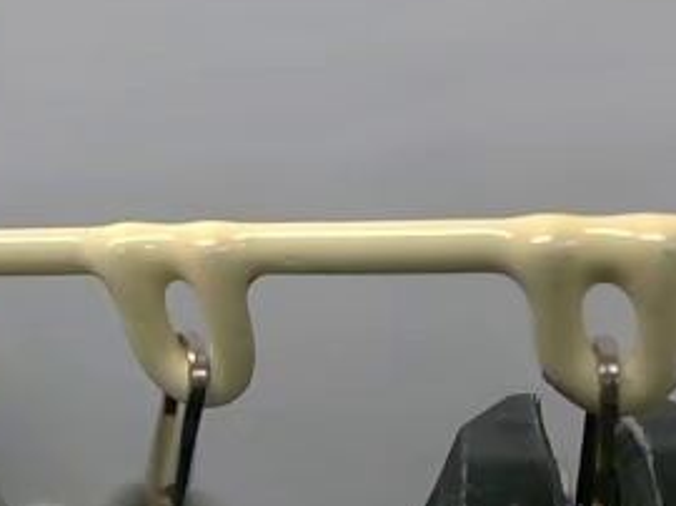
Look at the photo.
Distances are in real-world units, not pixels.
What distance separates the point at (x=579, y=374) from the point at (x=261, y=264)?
~3.3 cm.
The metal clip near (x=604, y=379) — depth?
~9.0 cm.
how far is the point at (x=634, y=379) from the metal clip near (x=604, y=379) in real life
~0.3 cm.
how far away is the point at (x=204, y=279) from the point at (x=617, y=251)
~4.2 cm.
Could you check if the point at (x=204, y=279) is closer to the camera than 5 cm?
No.
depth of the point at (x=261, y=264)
~9.9 cm.
